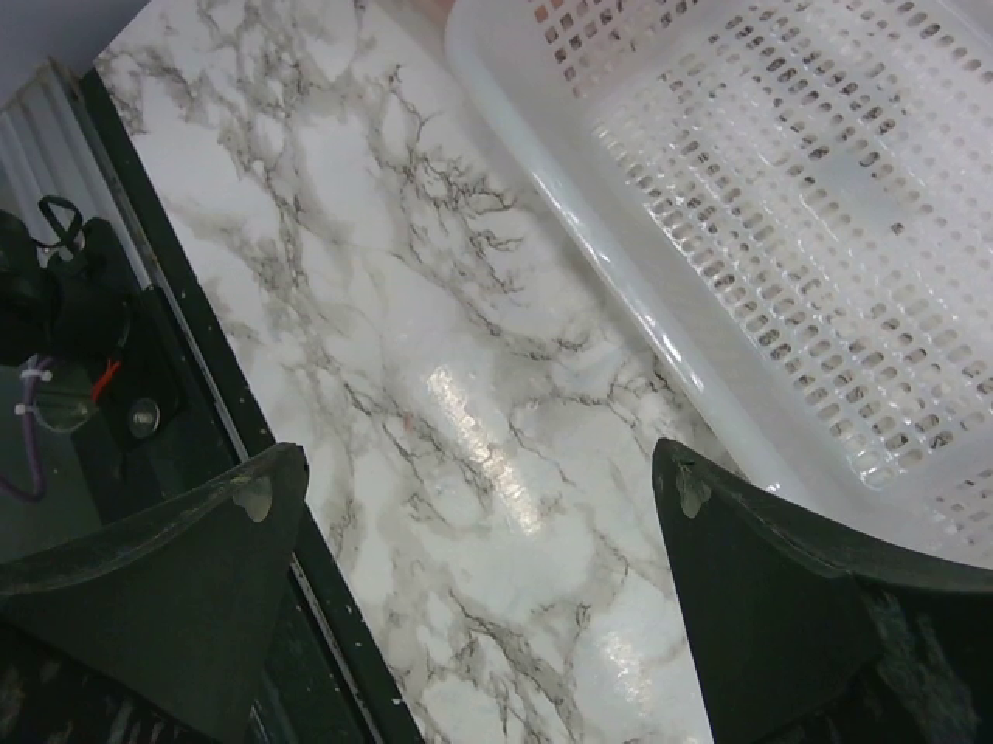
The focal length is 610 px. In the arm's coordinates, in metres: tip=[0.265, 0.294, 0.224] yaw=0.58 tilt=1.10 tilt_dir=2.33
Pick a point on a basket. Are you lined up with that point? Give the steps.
Basket: pixel (767, 171)
Going straight down, the gripper lands at: (608, 478)
Gap right in the image ≈ 0.097 m
Gap up in the image ≈ 0.167 m
Image right, in the arm's axes = (cos(yaw), sin(yaw)) = (cos(0.58), sin(0.58)) = (0.836, 0.548)
Image up, in the arm's axes = (-sin(yaw), cos(yaw)) = (-0.548, 0.836)
Move = gap right × image right + gap up × image up = 0.097 × (0.836, 0.548) + 0.167 × (-0.548, 0.836) = (-0.010, 0.193) m
Goal = tip + move = (0.265, 0.294) + (-0.010, 0.193) = (0.255, 0.487) m
Distance to move = √((-0.010)² + 0.193²) = 0.193 m
Lined up (within 0.02 m)? 0.193 ≥ 0.02, so no
